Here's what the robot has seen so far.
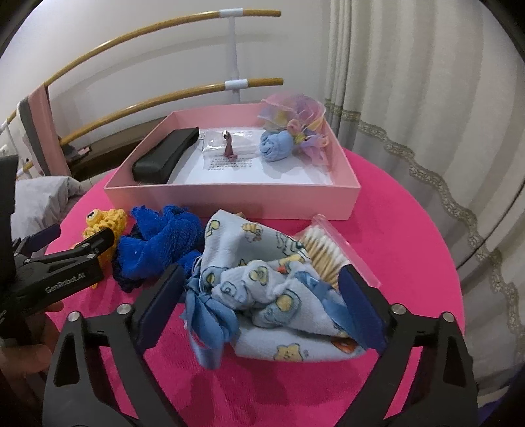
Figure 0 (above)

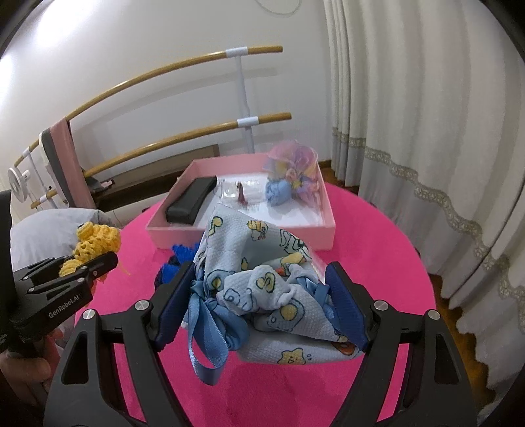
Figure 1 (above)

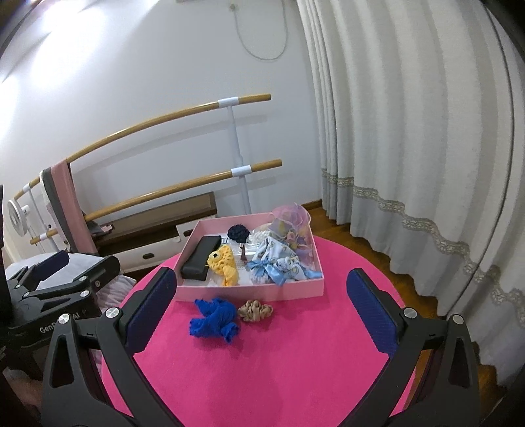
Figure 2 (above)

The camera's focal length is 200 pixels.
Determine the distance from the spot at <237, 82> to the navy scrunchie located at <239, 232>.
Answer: Approximately 51.9 inches.
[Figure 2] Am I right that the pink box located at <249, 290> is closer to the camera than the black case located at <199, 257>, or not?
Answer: Yes.
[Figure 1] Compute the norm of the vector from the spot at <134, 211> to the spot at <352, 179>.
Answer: Approximately 66.7 inches.
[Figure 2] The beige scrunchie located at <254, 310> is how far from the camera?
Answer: Approximately 11.2 inches.
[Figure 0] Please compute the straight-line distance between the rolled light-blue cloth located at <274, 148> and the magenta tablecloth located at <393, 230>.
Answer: Approximately 7.0 inches.
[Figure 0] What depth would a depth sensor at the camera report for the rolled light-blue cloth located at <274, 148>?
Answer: Approximately 10.0 inches.
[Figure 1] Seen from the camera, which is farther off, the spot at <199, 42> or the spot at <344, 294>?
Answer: The spot at <199, 42>.
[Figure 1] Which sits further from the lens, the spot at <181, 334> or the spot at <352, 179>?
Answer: The spot at <352, 179>.
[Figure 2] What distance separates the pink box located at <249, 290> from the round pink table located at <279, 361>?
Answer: Approximately 4.9 inches.
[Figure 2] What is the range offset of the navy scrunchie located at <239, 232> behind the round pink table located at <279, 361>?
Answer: Approximately 10.2 inches.
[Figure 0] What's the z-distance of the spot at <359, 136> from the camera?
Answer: Approximately 43.6 inches.
